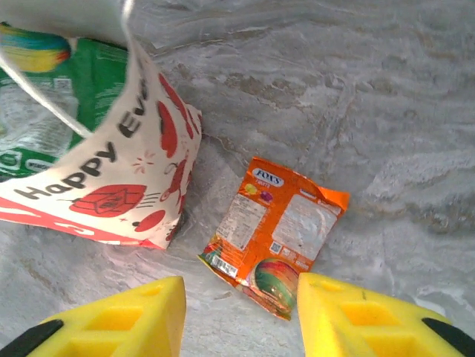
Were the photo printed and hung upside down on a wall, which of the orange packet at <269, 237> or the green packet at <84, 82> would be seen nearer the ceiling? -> the orange packet
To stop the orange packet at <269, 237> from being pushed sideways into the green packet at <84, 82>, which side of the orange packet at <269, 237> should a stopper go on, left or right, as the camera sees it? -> left
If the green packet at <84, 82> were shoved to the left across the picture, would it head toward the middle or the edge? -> the edge
